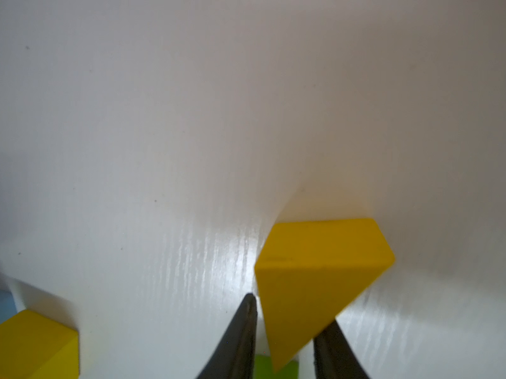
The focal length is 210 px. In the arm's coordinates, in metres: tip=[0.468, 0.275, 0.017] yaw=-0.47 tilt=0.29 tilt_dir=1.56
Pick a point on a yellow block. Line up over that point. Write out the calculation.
Yellow block: pixel (302, 295)
Where the gripper would land: (280, 307)
Gap right in the picture: about 0.009 m
Gap up in the picture: about 0.022 m
Picture right, in the arm's axes = (cos(yaw), sin(yaw)) = (cos(-0.47), sin(-0.47)) = (0.892, -0.453)
Picture up, in the arm's axes = (-sin(yaw), cos(yaw)) = (0.453, 0.892)
Move = gap right * picture right + gap up * picture up = 0.009 * (0.892, -0.453) + 0.022 * (0.453, 0.892) = (0.018, 0.016) m
Target = tip + move = (0.468, 0.275) + (0.018, 0.016) = (0.486, 0.291) m
Length of the move = sqrt(0.018^2 + 0.016^2) = 0.024 m
Already lined up (within 0.02 m)? 0.024 >= 0.02, so no
